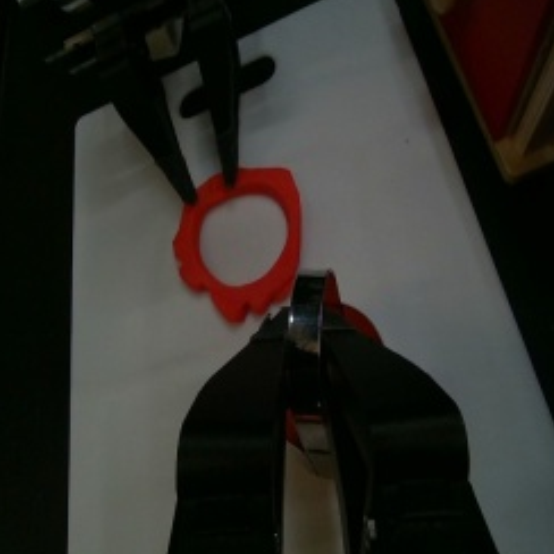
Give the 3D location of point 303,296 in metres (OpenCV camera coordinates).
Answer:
(0.008, 0.005, 0.113)

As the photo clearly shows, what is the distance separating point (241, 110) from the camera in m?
0.259

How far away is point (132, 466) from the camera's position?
0.659 ft

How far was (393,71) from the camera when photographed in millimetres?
238

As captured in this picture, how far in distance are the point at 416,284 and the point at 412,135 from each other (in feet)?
0.247

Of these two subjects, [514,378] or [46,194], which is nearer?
[514,378]

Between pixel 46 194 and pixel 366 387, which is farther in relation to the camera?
pixel 46 194

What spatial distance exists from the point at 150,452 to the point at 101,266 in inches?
4.18

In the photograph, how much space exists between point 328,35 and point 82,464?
27.0 centimetres

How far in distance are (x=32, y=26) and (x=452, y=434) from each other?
452mm

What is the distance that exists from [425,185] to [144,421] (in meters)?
0.196

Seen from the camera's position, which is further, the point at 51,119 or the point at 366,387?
the point at 51,119

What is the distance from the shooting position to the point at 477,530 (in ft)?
0.210

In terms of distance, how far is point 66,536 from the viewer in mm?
198

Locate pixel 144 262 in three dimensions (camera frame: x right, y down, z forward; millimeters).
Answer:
(-90, -7, 240)

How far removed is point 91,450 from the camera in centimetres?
21.0

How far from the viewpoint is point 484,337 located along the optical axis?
0.178 m

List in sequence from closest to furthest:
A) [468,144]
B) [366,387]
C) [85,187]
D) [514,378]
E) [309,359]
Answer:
[366,387]
[309,359]
[514,378]
[468,144]
[85,187]

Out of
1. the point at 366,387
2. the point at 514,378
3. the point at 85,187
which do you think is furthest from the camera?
the point at 85,187

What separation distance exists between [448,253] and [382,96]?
0.092 m

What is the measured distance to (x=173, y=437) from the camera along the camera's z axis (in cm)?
20.0

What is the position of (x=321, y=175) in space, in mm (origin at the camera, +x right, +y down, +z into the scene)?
(28, -48, 227)

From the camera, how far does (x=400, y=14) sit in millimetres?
250
